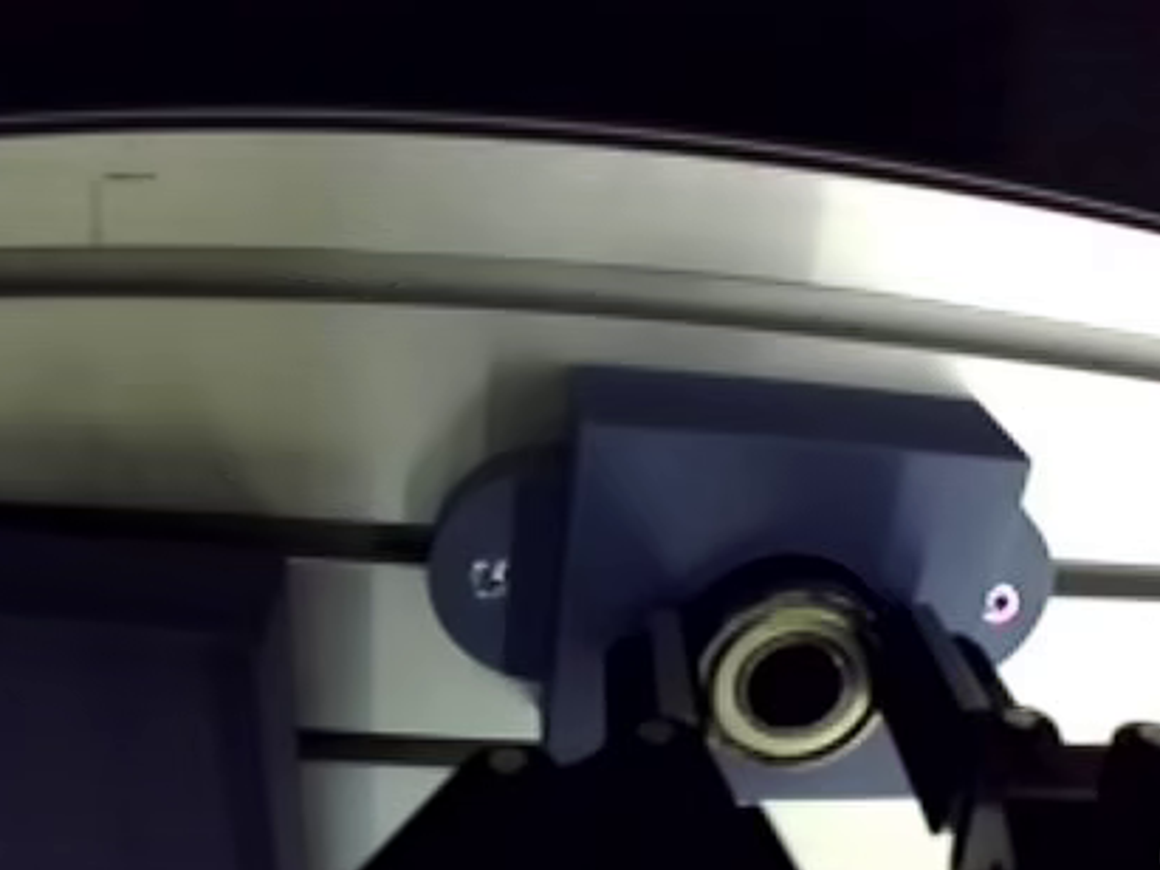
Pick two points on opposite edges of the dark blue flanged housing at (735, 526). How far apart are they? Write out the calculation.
True size ≈ 10.3 cm
Endpoints: (436, 596), (1024, 459)
Apparent size = √((1024 - 436)² + (596 - 459)²) = 604 px
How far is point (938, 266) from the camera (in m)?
0.175
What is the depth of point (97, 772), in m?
0.211
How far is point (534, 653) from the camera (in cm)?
19.4
